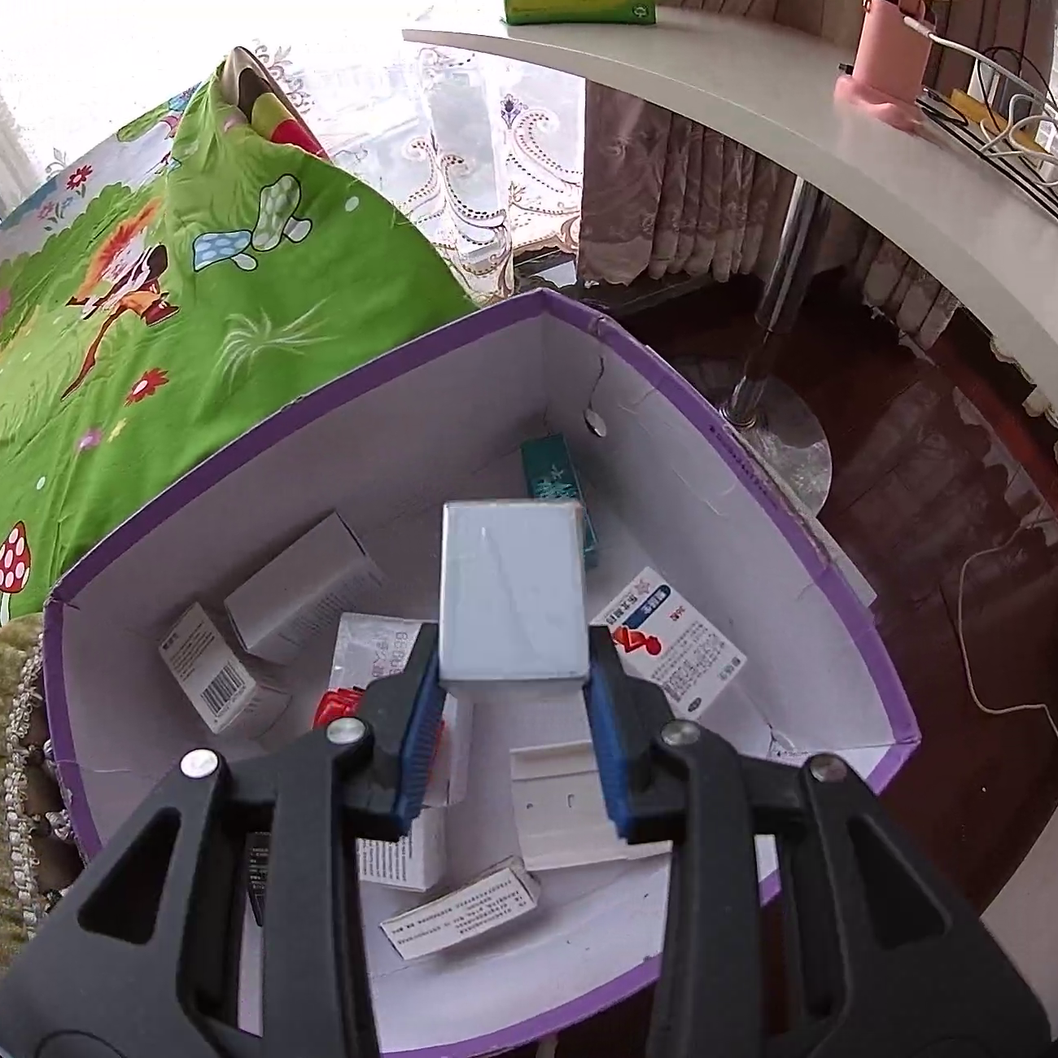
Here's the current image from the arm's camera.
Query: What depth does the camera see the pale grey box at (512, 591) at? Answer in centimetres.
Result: Depth: 10.9 cm.
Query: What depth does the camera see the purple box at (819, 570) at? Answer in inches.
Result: Roughly 5.8 in from the viewpoint.
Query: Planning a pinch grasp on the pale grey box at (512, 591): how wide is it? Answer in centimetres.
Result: I'd put it at 3.2 cm.
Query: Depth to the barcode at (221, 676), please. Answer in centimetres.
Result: Estimated at 21.5 cm.
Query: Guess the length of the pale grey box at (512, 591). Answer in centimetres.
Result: About 4.7 cm.
